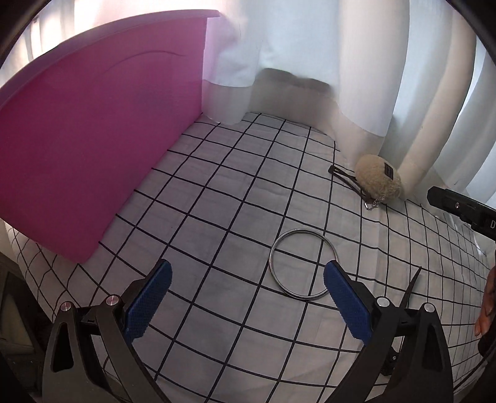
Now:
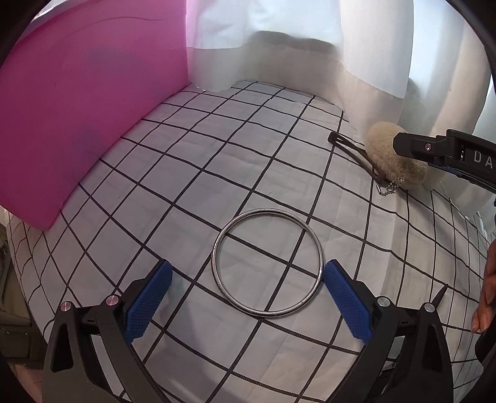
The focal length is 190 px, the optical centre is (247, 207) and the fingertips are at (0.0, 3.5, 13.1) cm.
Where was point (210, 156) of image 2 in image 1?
[245, 189]
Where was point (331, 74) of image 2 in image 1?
[326, 110]
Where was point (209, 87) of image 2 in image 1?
[223, 120]
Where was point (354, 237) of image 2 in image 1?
[353, 242]
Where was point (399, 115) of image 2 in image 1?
[380, 148]
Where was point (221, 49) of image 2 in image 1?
[237, 87]
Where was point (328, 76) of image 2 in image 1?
[323, 111]
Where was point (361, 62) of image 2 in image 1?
[356, 109]
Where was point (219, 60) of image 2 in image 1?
[234, 97]
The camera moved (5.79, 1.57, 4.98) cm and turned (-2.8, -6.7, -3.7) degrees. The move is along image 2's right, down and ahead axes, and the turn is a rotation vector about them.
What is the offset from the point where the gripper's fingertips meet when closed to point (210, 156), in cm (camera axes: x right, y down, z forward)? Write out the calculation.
Same point in image 1: (245, 189)
Lens distortion: small
Corrected for the turn = (245, 189) rotated by (2.8, 6.7, 3.7) degrees = (269, 180)
Parallax in x = 269 - 210 = 59 px
Pixels from centre = 269 - 247 = 22 px
Depth = (focal length * move right - pixels from centre * move ahead) / parallax = (190 * 5.79 - 22 * 4.98) / 59 = (1100.1 - 109.56) / 59 = 990.54 / 59 = 16.8 cm
Right of the camera ≈ -3.5 cm
Down from the camera ≈ -4.7 cm
Offset = (right, down, depth) - fingertips = (-3.5, -4.7, 16.8) - (0.0, 3.5, 13.1) = (-3.5, -8.2, 3.7) cm
Between the fingers? no
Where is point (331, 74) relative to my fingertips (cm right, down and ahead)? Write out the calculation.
Same point in image 1: (326, 110)
Lens distortion: too large to triangulate
Depth ≈ 19.3 cm
Right of the camera ≈ 11.3 cm
Down from the camera ≈ -18.0 cm
Offset = (right, down, depth) - fingertips = (11.3, -18.0, 19.3) - (0.0, 3.5, 13.1) = (11.3, -21.5, 6.2) cm
Between the fingers? no
